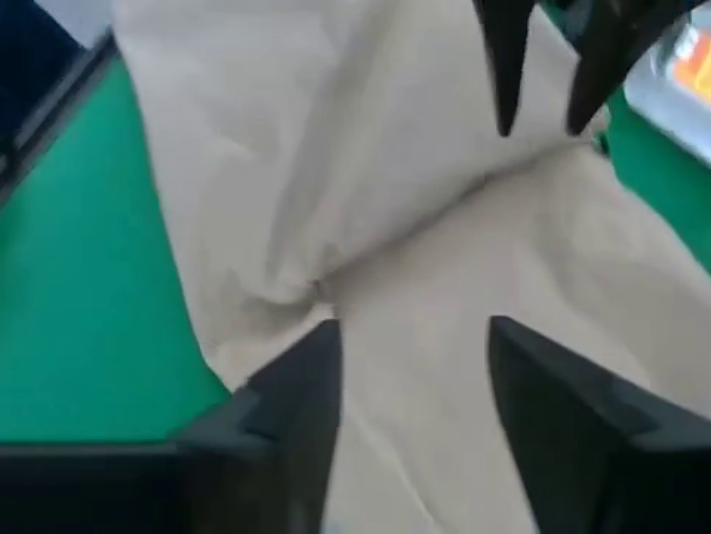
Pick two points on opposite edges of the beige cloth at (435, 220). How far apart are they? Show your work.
Real span ≈ 26.9 cm
Endpoints: (191, 319), (597, 155)
Apparent span = sqrt((597 - 191)^2 + (319 - 155)^2) = 438 px
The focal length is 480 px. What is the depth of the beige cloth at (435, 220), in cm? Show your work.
Distance from the camera = focal length * real span / apparent span = 480 * 26.9 / 438 = 29.5 cm
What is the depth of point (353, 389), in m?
0.273
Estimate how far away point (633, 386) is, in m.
0.071
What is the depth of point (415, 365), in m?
0.275
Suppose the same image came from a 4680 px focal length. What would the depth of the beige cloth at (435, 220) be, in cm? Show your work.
Distance from the camera = focal length * real span / apparent span = 4680 * 26.9 / 438 = 287.4 cm
